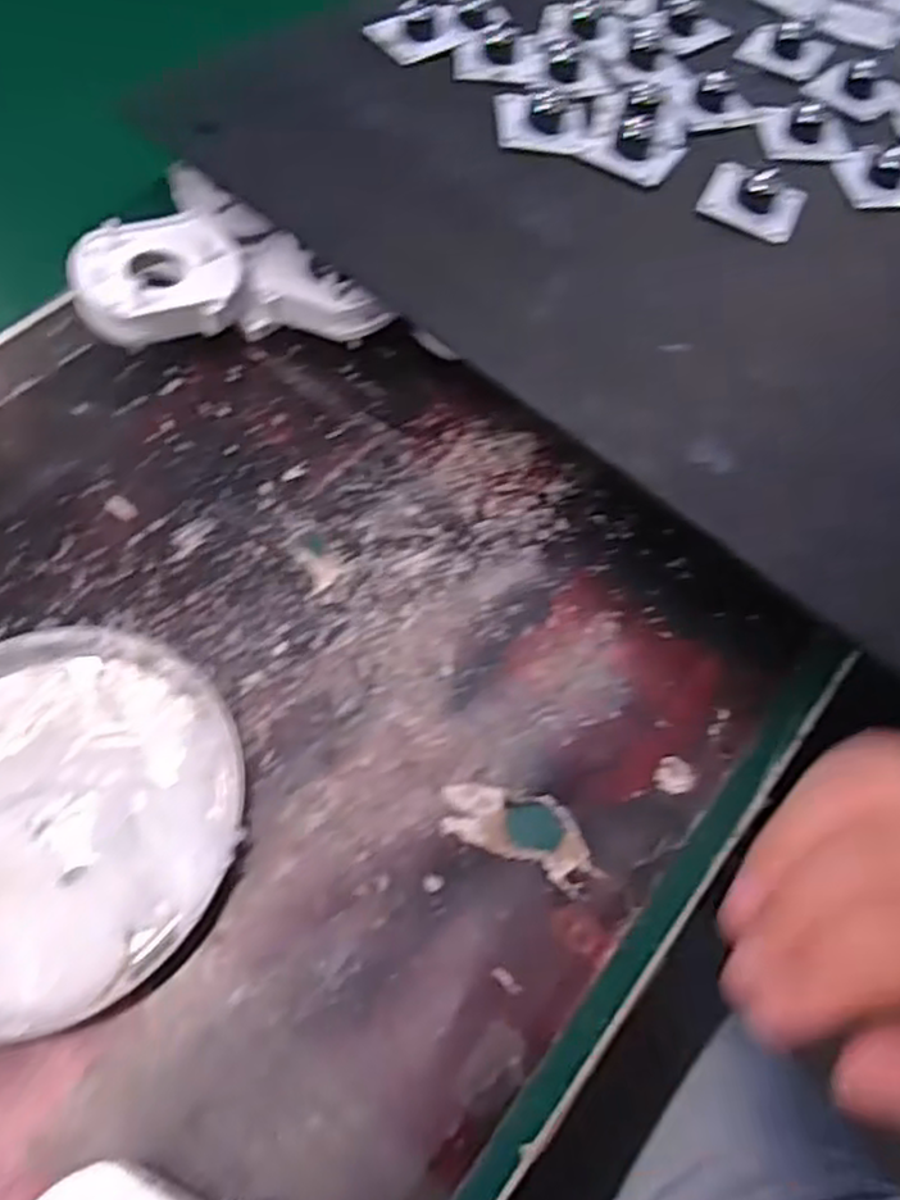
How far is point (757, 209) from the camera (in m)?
0.42
